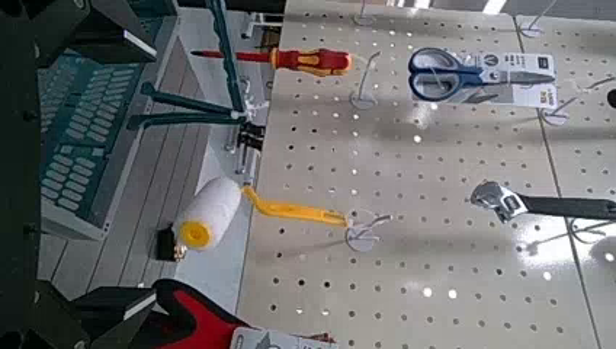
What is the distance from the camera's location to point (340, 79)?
478 millimetres

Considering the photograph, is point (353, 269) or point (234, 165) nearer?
point (353, 269)

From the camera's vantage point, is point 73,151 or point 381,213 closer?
point 73,151

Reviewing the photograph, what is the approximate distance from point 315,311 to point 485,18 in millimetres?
554

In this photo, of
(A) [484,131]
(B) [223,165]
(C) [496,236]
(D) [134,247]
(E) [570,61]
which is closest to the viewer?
(C) [496,236]

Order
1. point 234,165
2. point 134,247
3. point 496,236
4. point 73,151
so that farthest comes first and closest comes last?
point 234,165
point 134,247
point 496,236
point 73,151

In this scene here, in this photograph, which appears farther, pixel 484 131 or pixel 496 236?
pixel 484 131

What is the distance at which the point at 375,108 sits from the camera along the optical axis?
1.500 feet

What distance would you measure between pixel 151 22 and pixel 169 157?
0.393 m

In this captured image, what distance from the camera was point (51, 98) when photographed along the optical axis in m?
0.343

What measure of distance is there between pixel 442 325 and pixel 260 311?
20.0cm

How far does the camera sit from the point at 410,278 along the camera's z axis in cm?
36.2

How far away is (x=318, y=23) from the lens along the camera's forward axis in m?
0.526

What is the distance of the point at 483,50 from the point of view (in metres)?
0.510

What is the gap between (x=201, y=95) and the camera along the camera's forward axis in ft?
3.080

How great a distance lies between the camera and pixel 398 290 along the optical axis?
0.357 metres

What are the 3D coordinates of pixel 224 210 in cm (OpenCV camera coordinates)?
(-7.7, 3.1, 28.7)

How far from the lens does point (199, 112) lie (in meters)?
0.339

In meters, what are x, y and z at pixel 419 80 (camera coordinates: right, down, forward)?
(0.134, -0.117, 0.382)

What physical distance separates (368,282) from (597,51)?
0.542 meters

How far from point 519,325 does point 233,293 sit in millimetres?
1294

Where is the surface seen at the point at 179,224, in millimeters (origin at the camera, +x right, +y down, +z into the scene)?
(-110, 41, 265)

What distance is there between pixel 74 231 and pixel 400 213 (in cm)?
33.5
